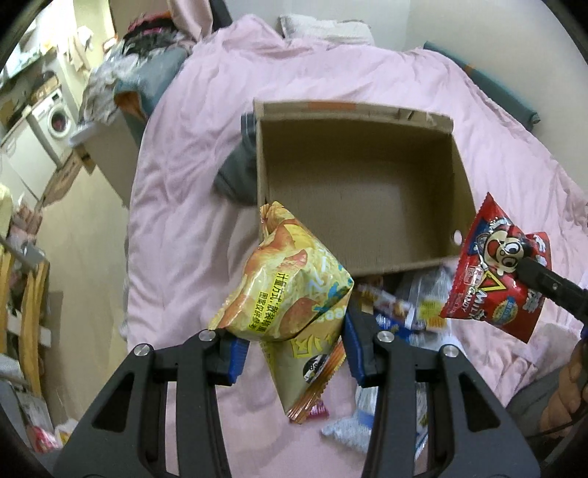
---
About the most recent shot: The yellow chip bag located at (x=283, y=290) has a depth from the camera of 85 mm.
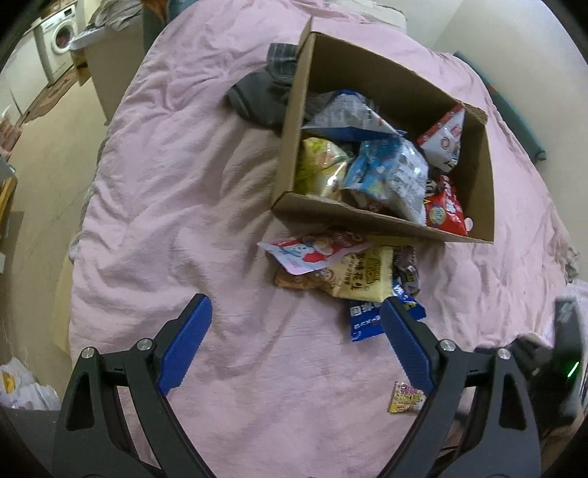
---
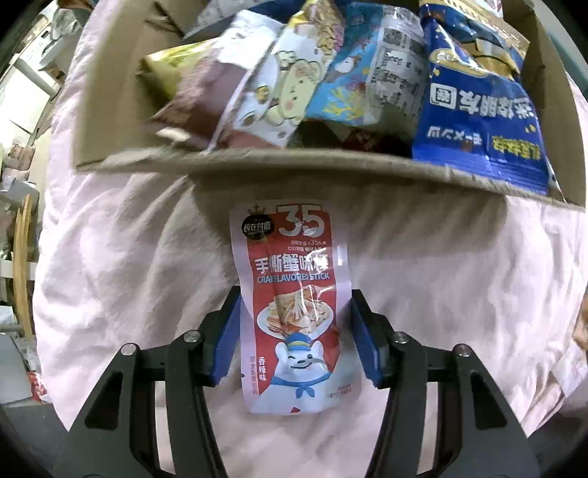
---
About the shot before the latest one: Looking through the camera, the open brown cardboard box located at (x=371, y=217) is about 175 mm away.
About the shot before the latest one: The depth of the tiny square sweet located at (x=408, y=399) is 177 mm.
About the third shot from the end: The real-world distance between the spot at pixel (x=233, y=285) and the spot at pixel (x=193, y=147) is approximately 292 mm.
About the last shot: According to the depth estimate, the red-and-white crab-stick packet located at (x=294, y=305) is 102 mm from the camera.
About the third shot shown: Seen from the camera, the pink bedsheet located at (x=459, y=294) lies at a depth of 119 mm.
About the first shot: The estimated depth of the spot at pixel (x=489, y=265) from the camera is 123 mm.
